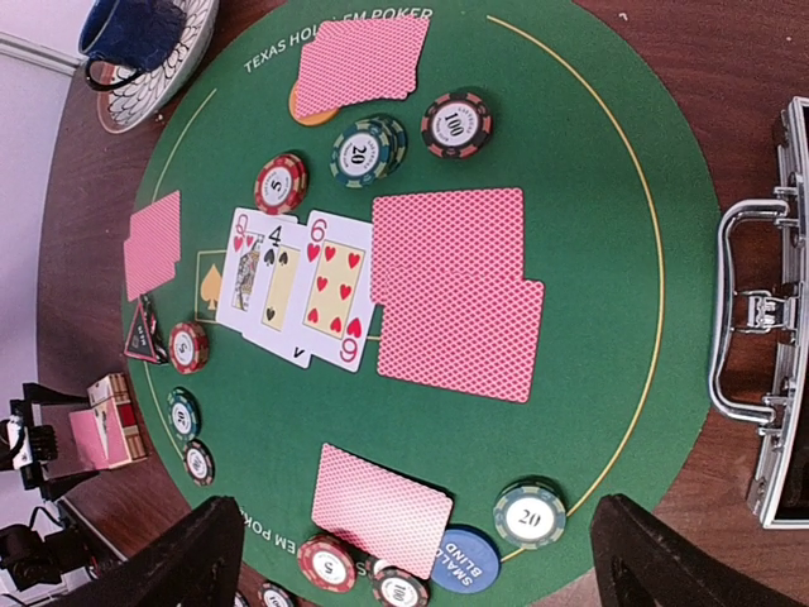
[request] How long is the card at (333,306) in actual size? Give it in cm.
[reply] 8.7 cm end to end.
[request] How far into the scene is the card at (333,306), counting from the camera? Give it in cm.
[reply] Maybe 26.0 cm.
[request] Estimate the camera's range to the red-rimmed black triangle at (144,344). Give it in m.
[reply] 0.332 m, roughly.
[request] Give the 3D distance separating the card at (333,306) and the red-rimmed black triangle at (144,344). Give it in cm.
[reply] Close to 20.6 cm.
